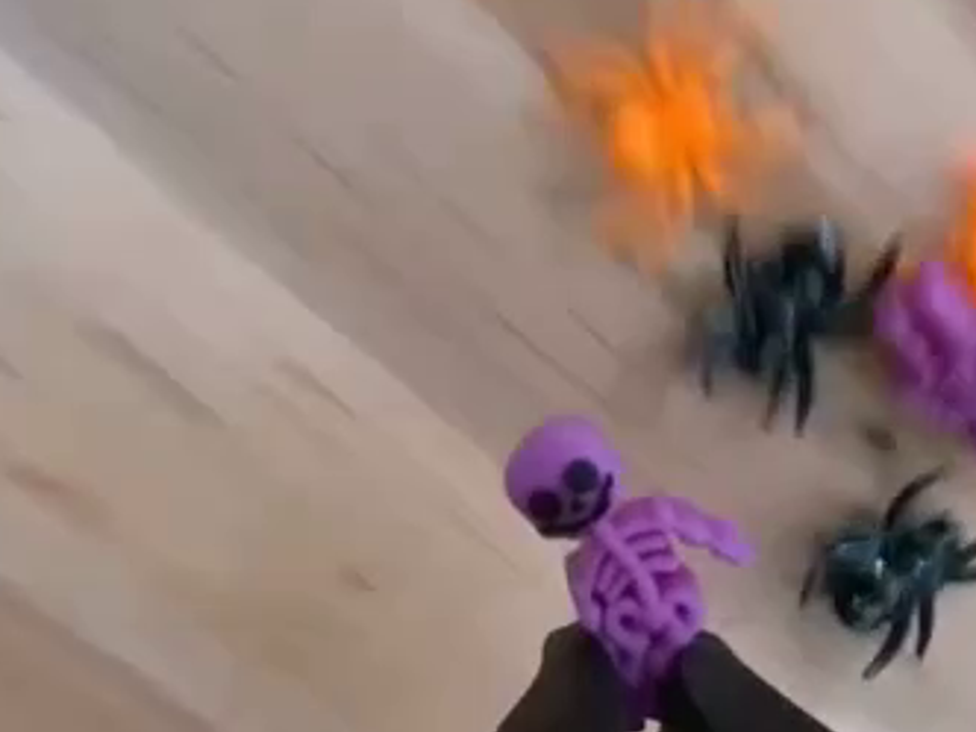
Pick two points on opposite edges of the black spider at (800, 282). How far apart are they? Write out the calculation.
Actual size ≈ 2.3 cm
Edges: (770, 379), (821, 219)
Size in the image = √((821 − 770)² + (379 − 219)²) = 168 px
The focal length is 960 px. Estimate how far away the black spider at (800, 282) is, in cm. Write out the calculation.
Distance = focal length × actual size ÷ size in the image = 960 × 2.3 ÷ 168 = 13.1 cm
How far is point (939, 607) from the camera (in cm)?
14.9
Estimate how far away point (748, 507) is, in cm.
14.1
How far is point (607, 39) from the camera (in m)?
0.122
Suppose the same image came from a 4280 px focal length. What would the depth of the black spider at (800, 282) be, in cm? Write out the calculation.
Distance = focal length × actual size ÷ size in the image = 4280 × 2.3 ÷ 168 = 58.6 cm
